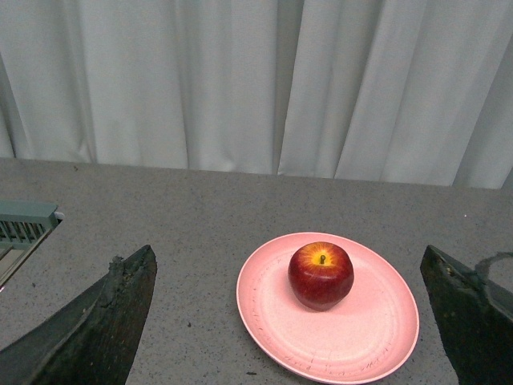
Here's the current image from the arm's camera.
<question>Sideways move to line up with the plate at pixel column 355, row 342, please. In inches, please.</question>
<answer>Roughly 4.2 in to the right.</answer>
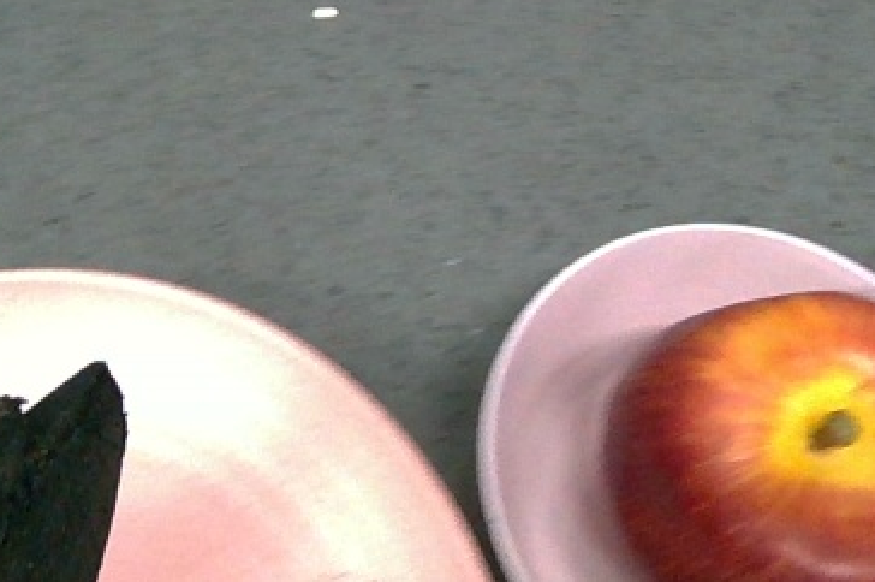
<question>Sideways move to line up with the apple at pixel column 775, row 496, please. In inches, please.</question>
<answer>Roughly 2.2 in to the right.</answer>
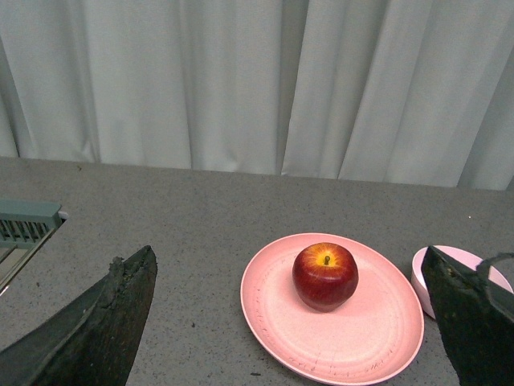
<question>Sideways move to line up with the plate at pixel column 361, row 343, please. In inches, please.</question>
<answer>Roughly 4.5 in to the right.</answer>
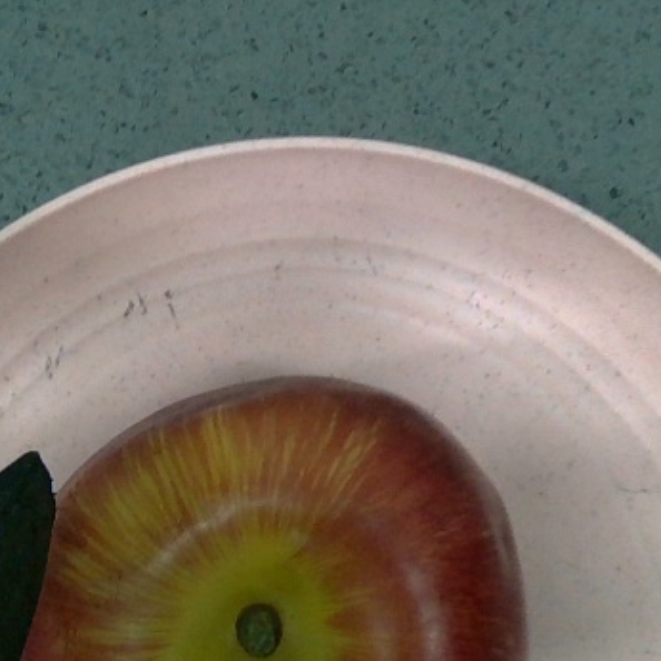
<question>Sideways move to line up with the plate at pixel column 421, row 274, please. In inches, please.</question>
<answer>Roughly 0.8 in to the right.</answer>
